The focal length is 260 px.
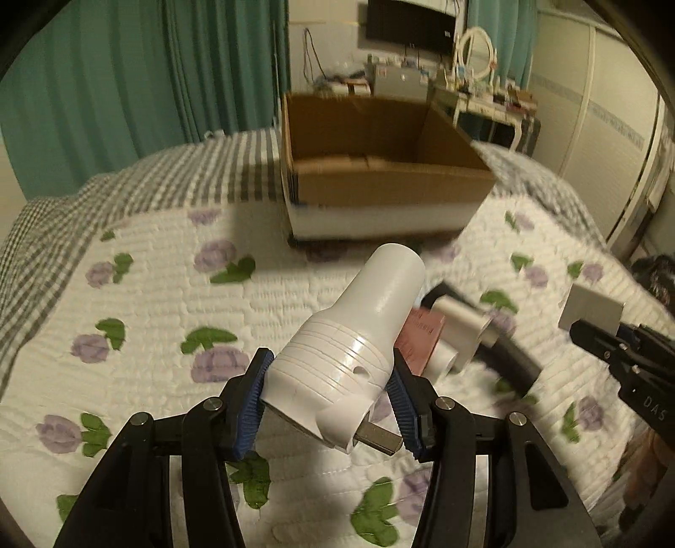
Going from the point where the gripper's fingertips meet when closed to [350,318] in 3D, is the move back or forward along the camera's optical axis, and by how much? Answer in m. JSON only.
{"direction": "back", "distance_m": 0.039}

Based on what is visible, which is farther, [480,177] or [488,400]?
[480,177]

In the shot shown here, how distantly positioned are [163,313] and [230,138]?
37.3 centimetres

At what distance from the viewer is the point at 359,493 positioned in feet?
0.386

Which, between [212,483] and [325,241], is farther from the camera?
[325,241]

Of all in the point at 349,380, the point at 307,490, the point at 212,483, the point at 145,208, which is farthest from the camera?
the point at 145,208

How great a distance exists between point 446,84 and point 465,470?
2.159m

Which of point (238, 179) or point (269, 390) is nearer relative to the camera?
point (269, 390)

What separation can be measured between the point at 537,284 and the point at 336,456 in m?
0.298

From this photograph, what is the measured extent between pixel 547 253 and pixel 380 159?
295 millimetres

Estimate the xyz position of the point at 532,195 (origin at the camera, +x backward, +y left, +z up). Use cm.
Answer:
(-35.4, -38.9, 17.4)

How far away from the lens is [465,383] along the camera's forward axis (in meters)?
0.183

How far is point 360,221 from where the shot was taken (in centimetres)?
22.9

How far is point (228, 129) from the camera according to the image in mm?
1708

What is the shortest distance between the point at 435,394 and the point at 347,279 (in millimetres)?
185

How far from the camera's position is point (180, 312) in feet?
0.704

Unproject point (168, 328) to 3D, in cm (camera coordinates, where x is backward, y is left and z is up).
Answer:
(-20.4, 14.6, -3.7)

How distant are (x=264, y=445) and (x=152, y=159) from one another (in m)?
0.543

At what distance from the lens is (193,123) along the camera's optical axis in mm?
1550

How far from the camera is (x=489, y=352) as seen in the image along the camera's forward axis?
0.640 feet

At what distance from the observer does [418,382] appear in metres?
0.085

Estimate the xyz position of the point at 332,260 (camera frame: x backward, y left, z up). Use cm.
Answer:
(-26.8, -0.5, 2.8)

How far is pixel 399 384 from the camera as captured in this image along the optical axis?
0.087m

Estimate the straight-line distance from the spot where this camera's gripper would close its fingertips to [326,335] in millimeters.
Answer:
48

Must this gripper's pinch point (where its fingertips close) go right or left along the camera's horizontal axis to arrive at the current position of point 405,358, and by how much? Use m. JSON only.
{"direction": "right", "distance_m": 0.058}

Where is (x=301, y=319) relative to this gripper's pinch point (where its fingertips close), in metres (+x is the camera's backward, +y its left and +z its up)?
(-0.098, 0.022, 0.007)

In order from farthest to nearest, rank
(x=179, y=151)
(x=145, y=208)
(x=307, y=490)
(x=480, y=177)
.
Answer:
(x=179, y=151) > (x=145, y=208) > (x=480, y=177) > (x=307, y=490)
